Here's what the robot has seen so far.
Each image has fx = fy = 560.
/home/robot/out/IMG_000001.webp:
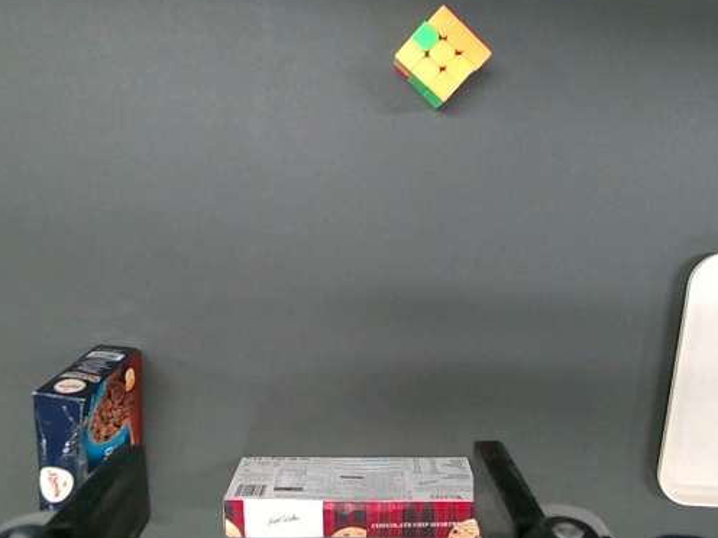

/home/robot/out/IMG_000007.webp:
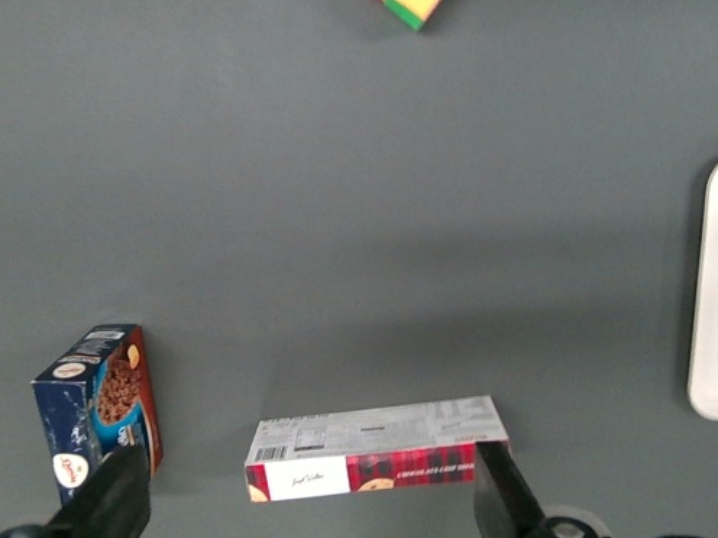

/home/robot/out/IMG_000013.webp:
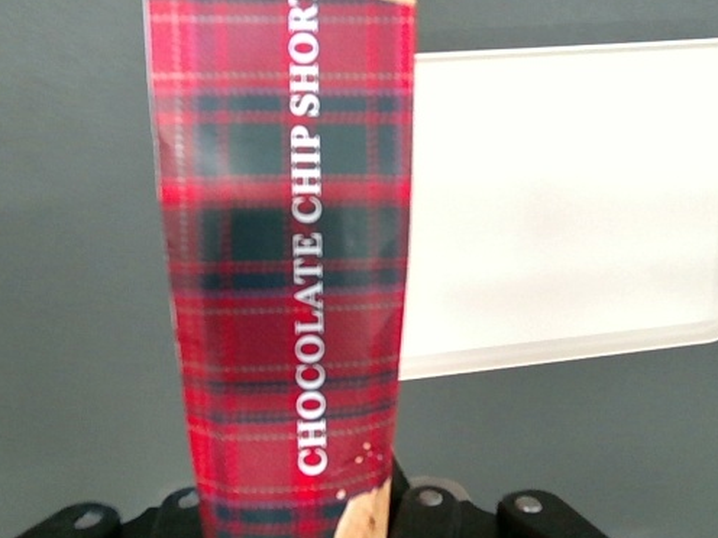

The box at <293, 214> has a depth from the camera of 7.9 cm.
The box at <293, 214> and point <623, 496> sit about 60.4 cm from each other.
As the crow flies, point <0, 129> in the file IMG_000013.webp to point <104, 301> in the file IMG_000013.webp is 14.9 cm.
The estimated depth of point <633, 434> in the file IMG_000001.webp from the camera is 58.1 cm.
